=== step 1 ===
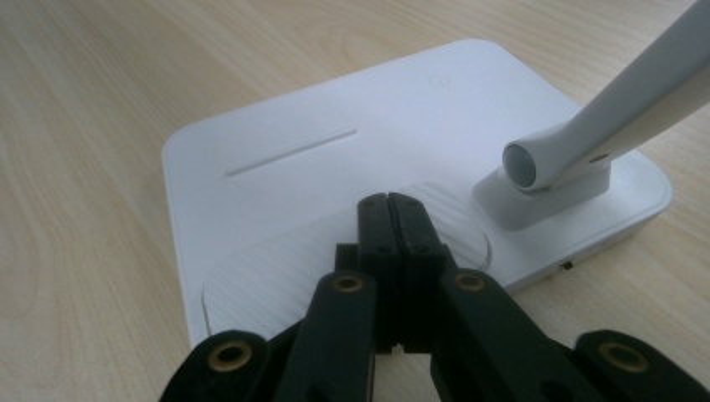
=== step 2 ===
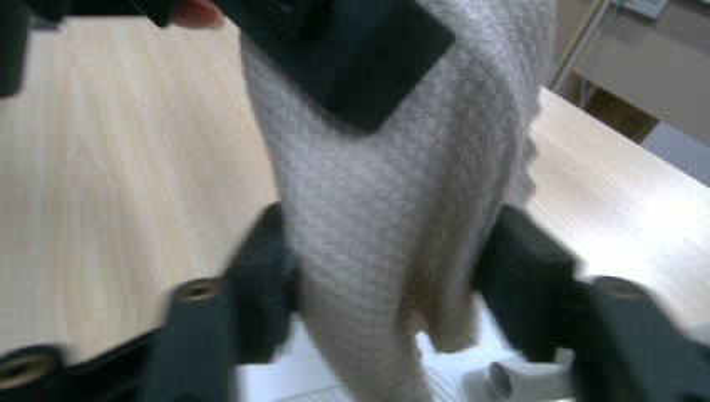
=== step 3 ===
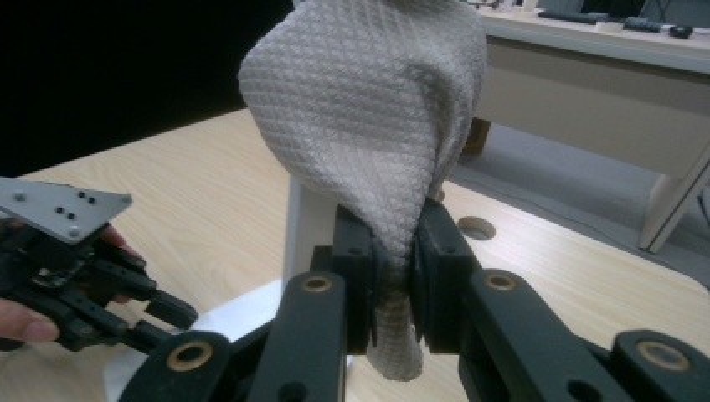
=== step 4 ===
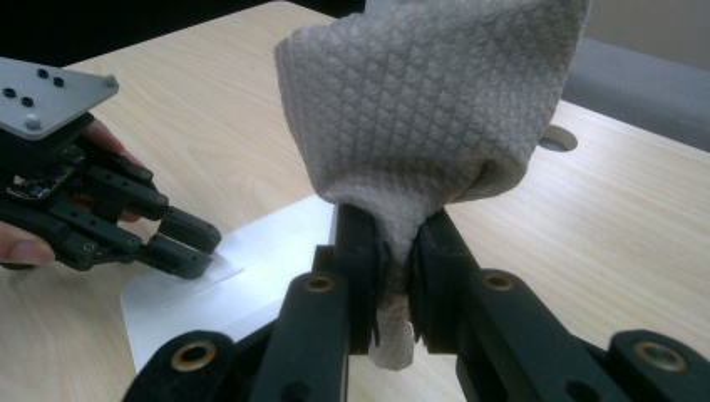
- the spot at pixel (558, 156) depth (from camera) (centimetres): 36.9
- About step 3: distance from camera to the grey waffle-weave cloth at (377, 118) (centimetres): 8.5
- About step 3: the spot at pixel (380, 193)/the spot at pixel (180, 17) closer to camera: spot at pixel (380, 193)
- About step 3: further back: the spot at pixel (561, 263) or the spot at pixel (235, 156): spot at pixel (235, 156)
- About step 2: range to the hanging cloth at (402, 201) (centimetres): 8.0
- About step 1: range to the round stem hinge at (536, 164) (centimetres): 8.7
